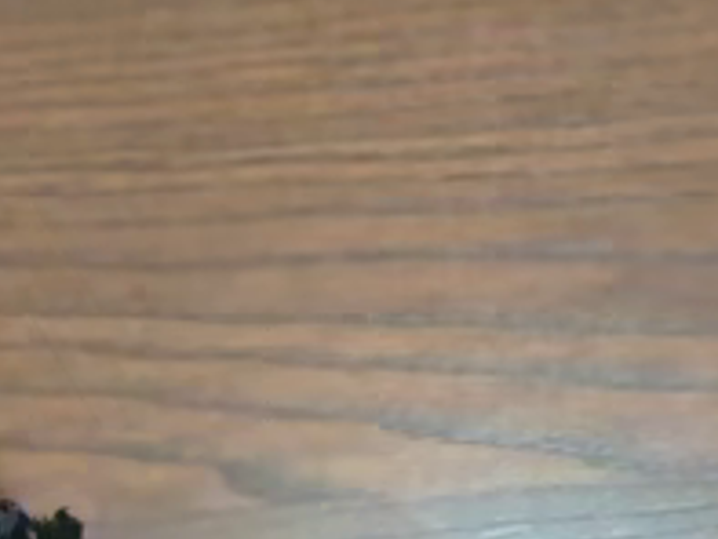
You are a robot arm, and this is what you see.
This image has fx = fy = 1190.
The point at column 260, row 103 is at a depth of 13 inches.
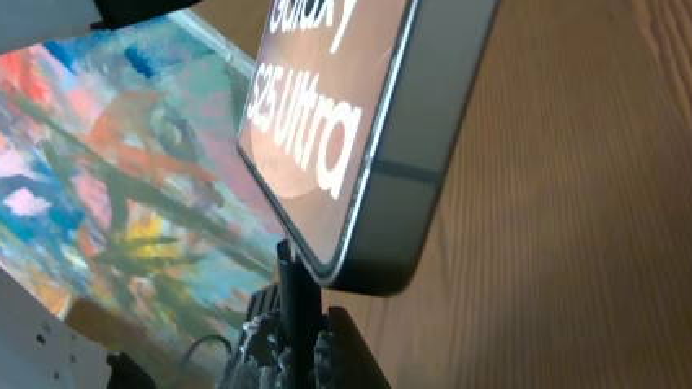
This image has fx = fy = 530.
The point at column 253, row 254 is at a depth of 48 inches.
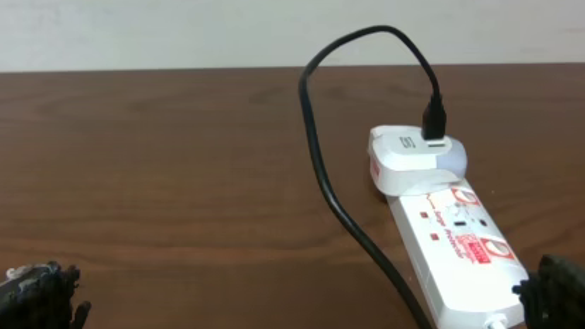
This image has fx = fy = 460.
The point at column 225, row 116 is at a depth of 20 inches.
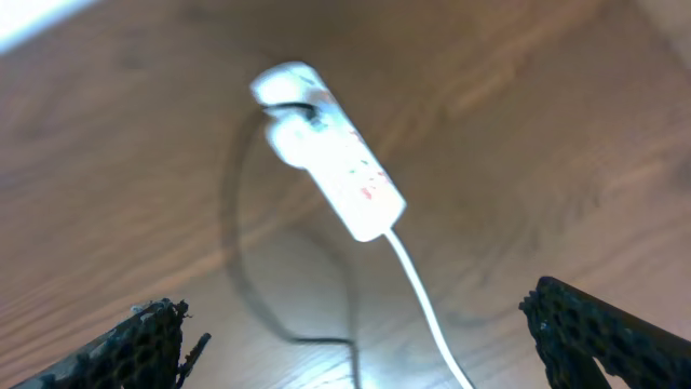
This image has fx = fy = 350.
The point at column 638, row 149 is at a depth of 16 inches.
